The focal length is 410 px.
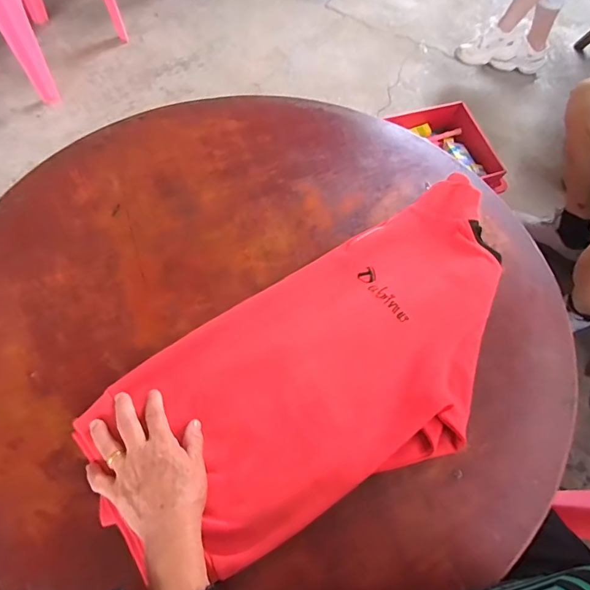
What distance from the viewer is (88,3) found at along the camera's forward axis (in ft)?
5.50

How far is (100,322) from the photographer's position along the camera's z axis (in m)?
0.52

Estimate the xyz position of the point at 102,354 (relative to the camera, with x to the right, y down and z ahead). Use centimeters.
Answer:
(-23.0, 7.2, 49.6)

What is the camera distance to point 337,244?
595 mm

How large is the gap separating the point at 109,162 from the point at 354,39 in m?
1.43

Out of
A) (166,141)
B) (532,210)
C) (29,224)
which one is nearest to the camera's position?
(29,224)

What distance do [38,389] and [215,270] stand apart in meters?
0.25

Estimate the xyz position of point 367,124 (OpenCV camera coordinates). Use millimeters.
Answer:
(129, -302, 740)

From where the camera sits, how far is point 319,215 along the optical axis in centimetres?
62.7

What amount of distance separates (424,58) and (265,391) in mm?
1680

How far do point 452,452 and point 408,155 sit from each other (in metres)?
0.48

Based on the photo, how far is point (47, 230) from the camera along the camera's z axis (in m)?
0.58

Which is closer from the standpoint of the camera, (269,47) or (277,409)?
(277,409)

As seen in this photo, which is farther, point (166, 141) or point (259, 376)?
point (166, 141)

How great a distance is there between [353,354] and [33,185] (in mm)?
526

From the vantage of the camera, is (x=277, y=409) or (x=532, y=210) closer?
(x=277, y=409)

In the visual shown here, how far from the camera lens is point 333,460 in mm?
430

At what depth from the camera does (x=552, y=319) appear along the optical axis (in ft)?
1.81

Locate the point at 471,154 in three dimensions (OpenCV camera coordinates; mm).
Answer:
(511, -405, 1200)

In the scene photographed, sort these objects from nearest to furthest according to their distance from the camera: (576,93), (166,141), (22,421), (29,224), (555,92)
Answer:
(22,421) < (29,224) < (166,141) < (576,93) < (555,92)

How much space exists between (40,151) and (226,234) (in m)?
1.10

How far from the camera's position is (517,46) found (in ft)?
4.92

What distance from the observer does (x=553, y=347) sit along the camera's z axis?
535mm
